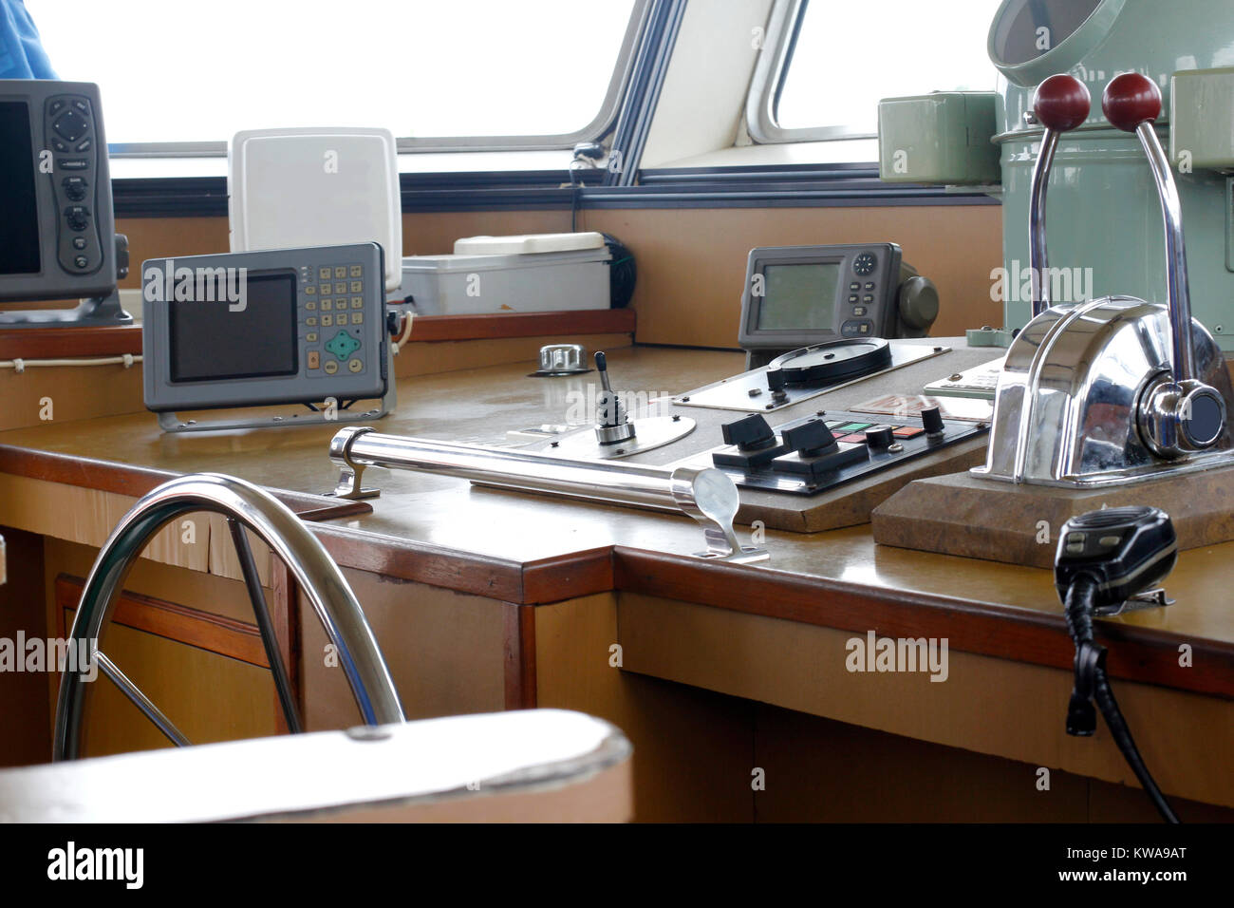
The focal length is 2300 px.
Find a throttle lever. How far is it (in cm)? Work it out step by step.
Pixel: (1183, 395)
Endpoints: (1138, 73), (1189, 451)
Span in pixels = √((1189 − 1138)² + (451 − 73)²) = 381 px
True span ≈ 28.9 cm
Distance from the camera = focal length × true span ÷ span in pixels = 2300 × 28.9 ÷ 381 = 174.5 cm
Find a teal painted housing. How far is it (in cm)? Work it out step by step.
Pixel: (938, 139)
Endpoints: (879, 140), (992, 136)
Span in pixels = √((992 − 879)² + (140 − 136)²) = 113 px
True span ≈ 10.9 cm
Distance from the camera = focal length × true span ÷ span in pixels = 2300 × 10.9 ÷ 113 = 221.9 cm
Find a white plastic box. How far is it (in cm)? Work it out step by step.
Pixel: (506, 282)
Endpoints: (390, 296), (607, 279)
Span in pixels = √((607 − 390)² + (296 − 279)²) = 218 px
True span ≈ 29.1 cm
Distance from the camera = focal length × true span ÷ span in pixels = 2300 × 29.1 ÷ 218 = 307.0 cm
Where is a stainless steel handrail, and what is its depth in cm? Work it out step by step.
Pixel: (551, 479)
Endpoints: (329, 444), (737, 508)
Span in pixels = √((737 − 329)² + (508 − 444)²) = 413 px
True span ≈ 34.3 cm
Distance from the camera = focal length × true span ÷ span in pixels = 2300 × 34.3 ÷ 413 = 191.0 cm
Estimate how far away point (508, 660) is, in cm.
176.4
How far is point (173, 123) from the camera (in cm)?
362.1
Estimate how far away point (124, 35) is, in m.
3.889
